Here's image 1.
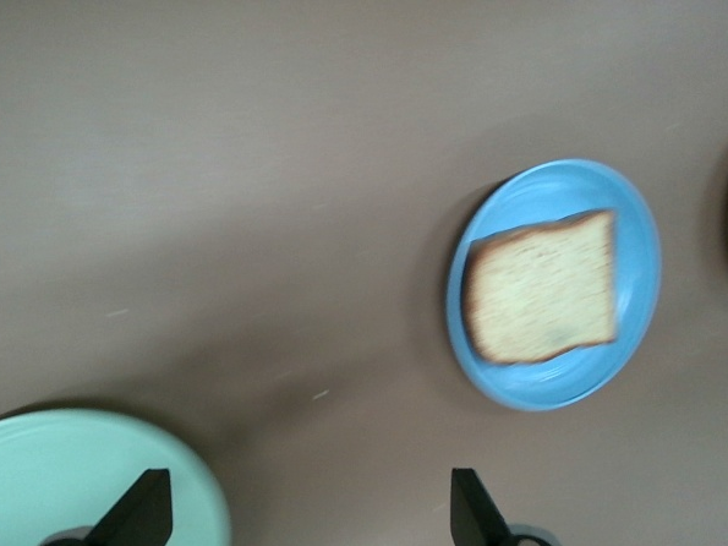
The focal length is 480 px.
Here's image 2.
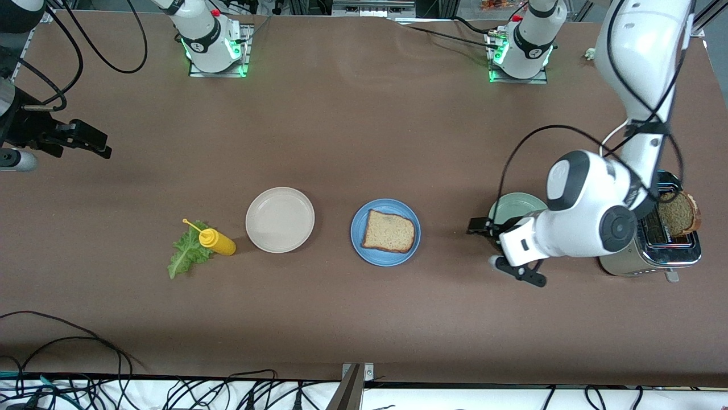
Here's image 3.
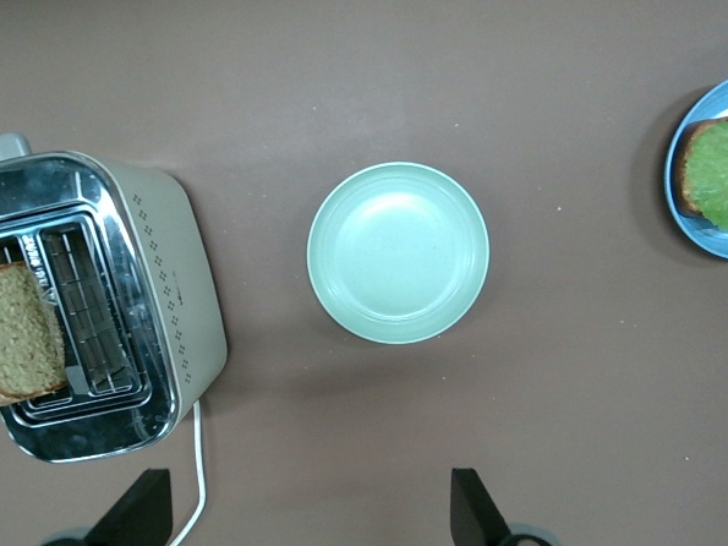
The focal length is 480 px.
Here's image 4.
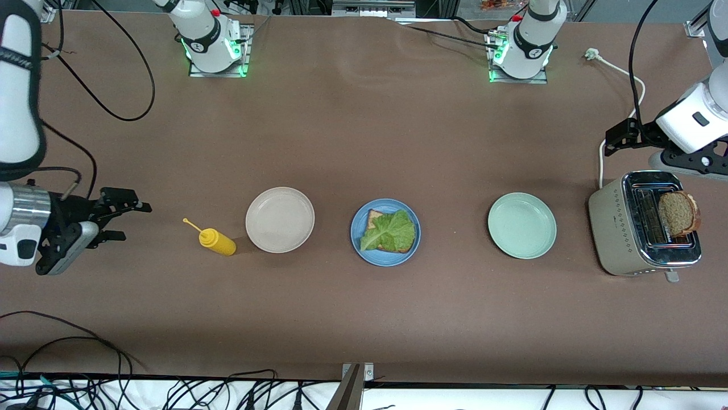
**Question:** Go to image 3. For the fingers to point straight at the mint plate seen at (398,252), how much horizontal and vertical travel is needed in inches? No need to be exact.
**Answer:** Approximately 3 inches right and 3 inches up.

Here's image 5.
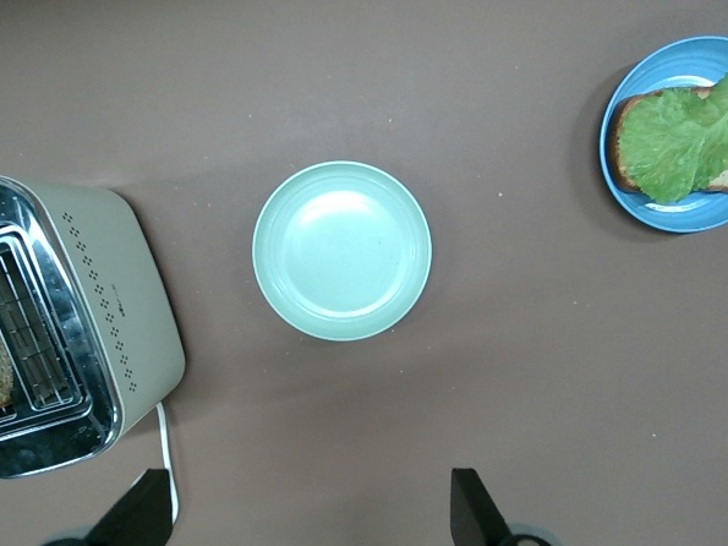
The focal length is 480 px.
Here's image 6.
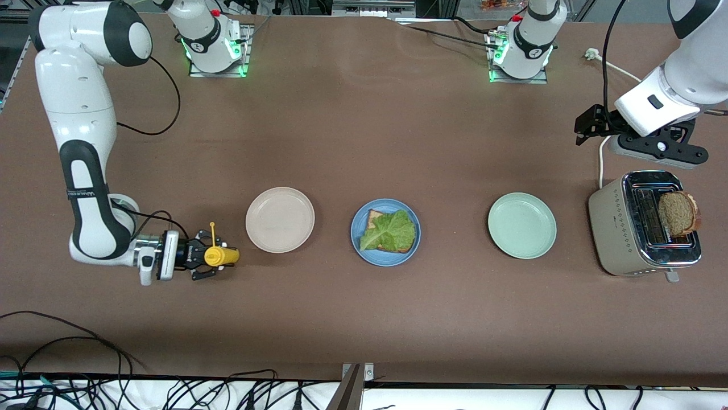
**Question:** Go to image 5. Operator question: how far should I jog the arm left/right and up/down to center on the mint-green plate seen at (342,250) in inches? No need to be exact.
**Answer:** 0 inches right and 3 inches up should do it.

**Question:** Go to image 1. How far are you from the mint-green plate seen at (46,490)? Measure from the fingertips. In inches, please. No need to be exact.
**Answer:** approx 9 inches

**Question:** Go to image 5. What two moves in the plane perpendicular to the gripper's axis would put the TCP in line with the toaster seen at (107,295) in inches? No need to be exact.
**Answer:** Correction is 8 inches left and 2 inches up.

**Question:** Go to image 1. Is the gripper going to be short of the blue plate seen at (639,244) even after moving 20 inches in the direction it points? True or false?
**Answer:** false

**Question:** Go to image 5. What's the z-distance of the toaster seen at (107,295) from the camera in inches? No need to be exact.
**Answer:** Its depth is about 17 inches.

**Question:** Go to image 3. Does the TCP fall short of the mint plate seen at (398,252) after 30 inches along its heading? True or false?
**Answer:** false

